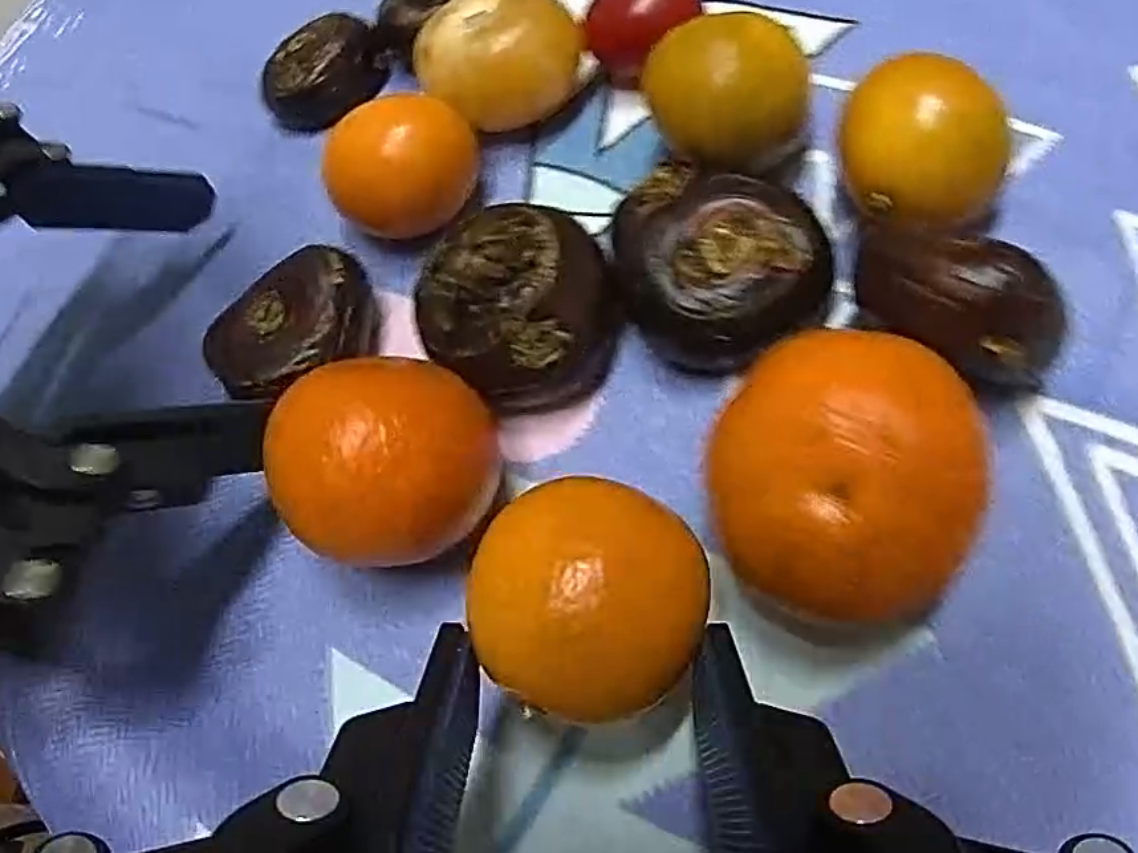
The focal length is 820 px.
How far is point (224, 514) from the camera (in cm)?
18.0
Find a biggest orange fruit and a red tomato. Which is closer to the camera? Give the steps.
Biggest orange fruit: pixel (850, 445), depth ≈ 10.9 cm
Red tomato: pixel (637, 8), depth ≈ 17.6 cm
Comparison: 10.9 < 17.6
Closer: biggest orange fruit
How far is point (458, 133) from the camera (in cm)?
17.8
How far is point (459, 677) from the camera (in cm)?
10.6
